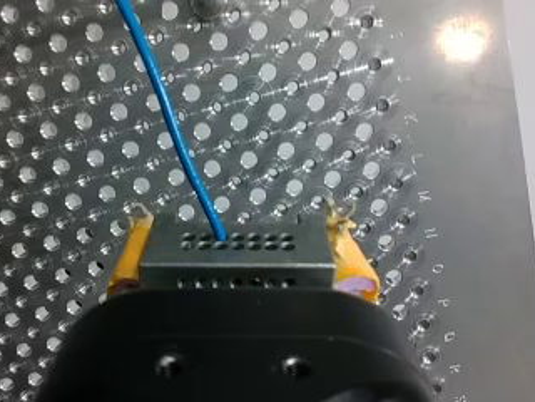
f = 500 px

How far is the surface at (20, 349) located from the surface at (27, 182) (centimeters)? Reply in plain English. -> It comes to 10.6 centimetres.
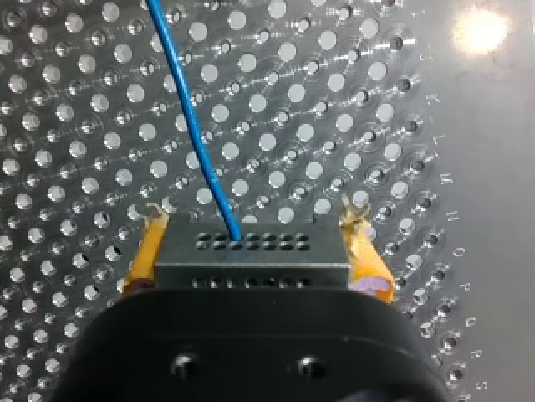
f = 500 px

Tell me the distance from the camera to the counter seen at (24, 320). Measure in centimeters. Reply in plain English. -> Roughly 29.6 centimetres.
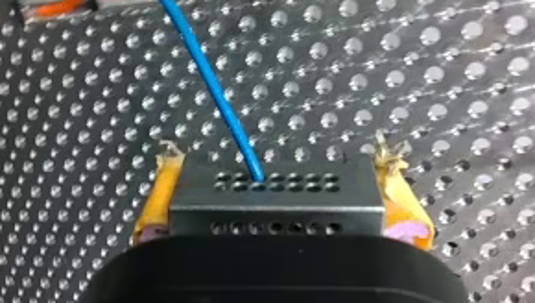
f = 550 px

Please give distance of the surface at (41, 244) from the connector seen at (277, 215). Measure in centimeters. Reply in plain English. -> About 38.5 centimetres, straight-line.
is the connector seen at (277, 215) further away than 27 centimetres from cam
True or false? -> false
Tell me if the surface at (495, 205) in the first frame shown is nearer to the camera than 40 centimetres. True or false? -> true
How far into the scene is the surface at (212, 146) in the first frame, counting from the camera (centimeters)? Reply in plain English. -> 26.3 centimetres from the camera.
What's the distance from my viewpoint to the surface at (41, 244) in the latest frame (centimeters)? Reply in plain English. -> Roughly 44.4 centimetres.
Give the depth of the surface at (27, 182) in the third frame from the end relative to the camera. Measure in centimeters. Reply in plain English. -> 27.1 centimetres, roughly.
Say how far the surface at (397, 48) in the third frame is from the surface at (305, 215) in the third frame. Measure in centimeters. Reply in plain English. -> They're about 20.2 centimetres apart.
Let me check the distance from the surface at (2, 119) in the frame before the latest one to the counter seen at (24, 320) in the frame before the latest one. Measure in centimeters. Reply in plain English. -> I'd say 11.9 centimetres.
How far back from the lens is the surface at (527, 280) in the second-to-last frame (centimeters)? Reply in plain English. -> That's 26.9 centimetres.
